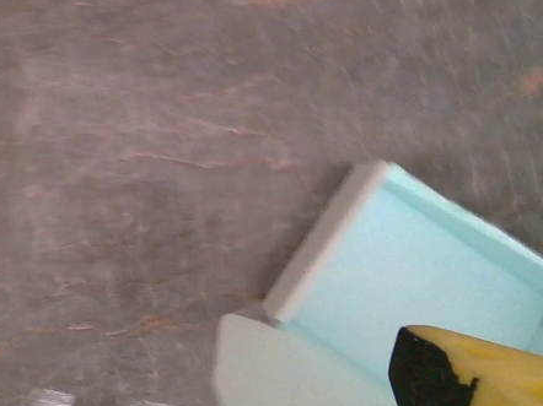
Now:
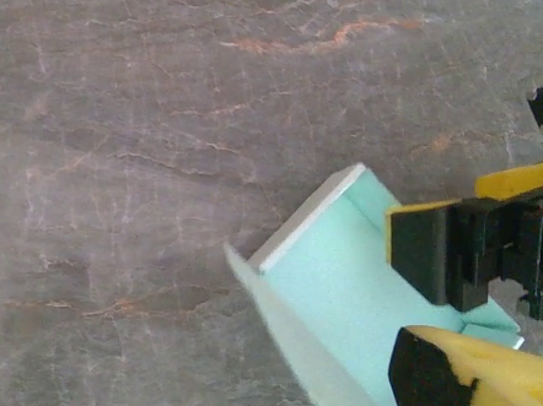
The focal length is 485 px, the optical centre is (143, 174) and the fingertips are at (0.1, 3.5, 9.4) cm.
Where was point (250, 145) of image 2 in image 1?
[277, 123]
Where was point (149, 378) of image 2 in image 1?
[185, 393]
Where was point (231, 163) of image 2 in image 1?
[256, 148]
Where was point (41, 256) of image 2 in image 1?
[56, 279]
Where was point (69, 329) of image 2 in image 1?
[95, 351]
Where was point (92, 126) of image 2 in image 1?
[92, 130]
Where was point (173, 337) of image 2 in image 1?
[207, 350]
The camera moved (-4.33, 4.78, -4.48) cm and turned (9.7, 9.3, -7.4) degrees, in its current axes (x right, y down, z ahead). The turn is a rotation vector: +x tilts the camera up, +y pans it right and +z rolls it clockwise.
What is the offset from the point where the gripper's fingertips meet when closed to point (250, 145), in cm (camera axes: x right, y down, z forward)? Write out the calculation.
Same point in image 1: (277, 123)
Lens distortion: small
With the camera's turn undone = (277, 123) rotated by (-9.7, -9.3, 7.4) degrees = (195, 218)
Parallax in y = 218 - 145 = 73 px
Pixels from centre = 218 - 174 = 44 px
Depth = (focal length * move down - pixels from centre * move ahead) / parallax = (485 * 4.78 - 44 * (-4.48)) / 73 = (2318.3 - (-197.12)) / 73 = 2515.42 / 73 = 34.5 cm
Right of the camera = (x - centre x) * depth / focal length = (250 - 143) * 34.5 / 485 = 7.6 cm
Down from the camera = (y - centre y) * depth / focal length = (145 - 174) * 34.5 / 485 = -2.1 cm
Offset = (right, down, depth) - fingertips = (7.6, -2.1, 34.5) - (0.1, 3.5, 9.4) = (7.5, -5.6, 25.1) cm
Would the fingertips close on that exact spot? no
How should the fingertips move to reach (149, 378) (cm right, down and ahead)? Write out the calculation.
Same point in image 1: (185, 393)
Lens distortion: small
With the camera's turn undone = (185, 393) rotated by (-9.7, -9.3, 7.4) degrees = (69, 501)
Parallax in y = 501 - 378 = 123 px
Pixels from centre = 501 - 174 = 327 px
Depth = (focal length * move down - pixels from centre * move ahead) / parallax = (485 * 4.78 - 327 * (-4.48)) / 123 = (2318.3 - (-1464.96)) / 123 = 3783.26 / 123 = 30.8 cm
Right of the camera = (x - centre x) * depth / focal length = (149 - 143) * 30.8 / 485 = 0.4 cm
Down from the camera = (y - centre y) * depth / focal length = (378 - 174) * 30.8 / 485 = 13.0 cm
Offset = (right, down, depth) - fingertips = (0.4, 13.0, 30.8) - (0.1, 3.5, 9.4) = (0.3, 9.5, 21.4) cm
Would the fingertips close on that exact spot? no
